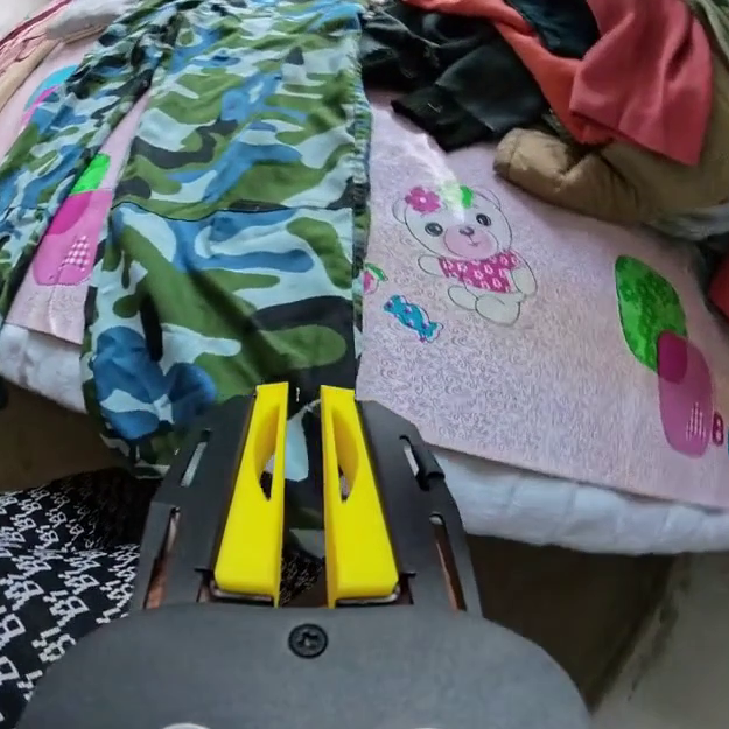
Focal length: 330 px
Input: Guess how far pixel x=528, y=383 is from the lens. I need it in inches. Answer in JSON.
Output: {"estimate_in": 13.8}
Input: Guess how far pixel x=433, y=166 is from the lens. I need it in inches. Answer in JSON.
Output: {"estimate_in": 15.8}
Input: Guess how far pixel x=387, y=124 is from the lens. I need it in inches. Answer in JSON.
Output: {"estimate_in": 16.2}
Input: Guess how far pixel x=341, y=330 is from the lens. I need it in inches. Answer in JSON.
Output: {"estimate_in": 12.0}
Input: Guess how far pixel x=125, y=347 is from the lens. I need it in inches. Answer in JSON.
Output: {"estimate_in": 11.4}
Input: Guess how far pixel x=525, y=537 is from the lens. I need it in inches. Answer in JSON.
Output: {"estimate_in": 13.0}
